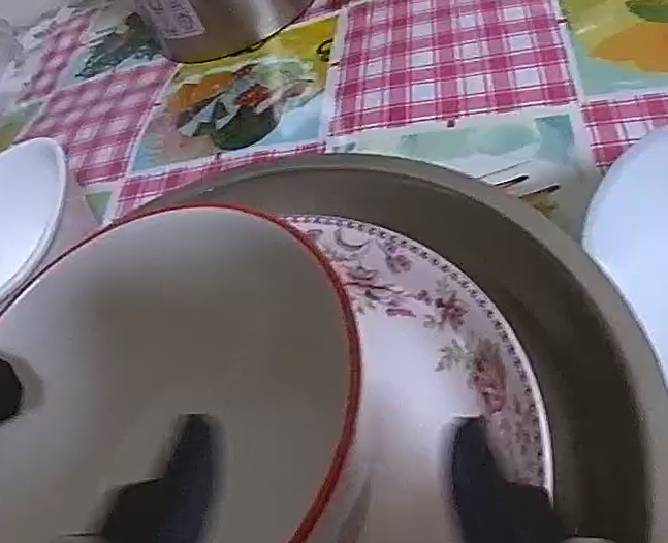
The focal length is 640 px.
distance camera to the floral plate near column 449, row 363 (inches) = 7
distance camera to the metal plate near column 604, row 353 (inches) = 6
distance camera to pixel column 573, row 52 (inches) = 11
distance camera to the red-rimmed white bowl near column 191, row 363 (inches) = 7
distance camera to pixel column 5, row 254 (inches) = 13
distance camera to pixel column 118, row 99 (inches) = 16
